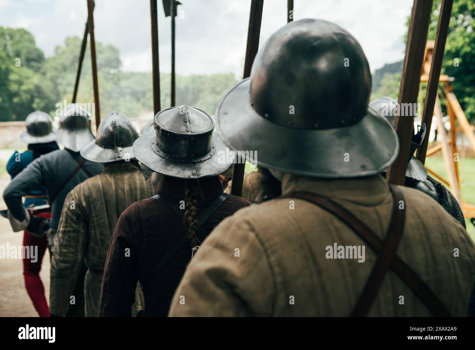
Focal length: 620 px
Checking: how far is the metal kettle hat helmet located at (308,106) from my camera right now? No need to be exact. Say it as you would aloud. Answer: One hundred thirty-three centimetres
Which is farther out, the soldier seen from behind located at (54,184) or the leather crossbelt strap located at (382,253)? Answer: The soldier seen from behind
What is the true 3D distance from the metal kettle hat helmet located at (308,106) to the soldier seen from behind located at (54,184)? No need to be exact. Say it as you would aloud. Answer: Two hundred eleven centimetres
I need to know: is the point at (149,252) nearer the camera than the point at (392,296) is? Reply YES or NO. Answer: NO
What distance separates the point at (161,292) from the camera? No need to be exact. Say it as you would aloud. Answer: One hundred eighty-three centimetres
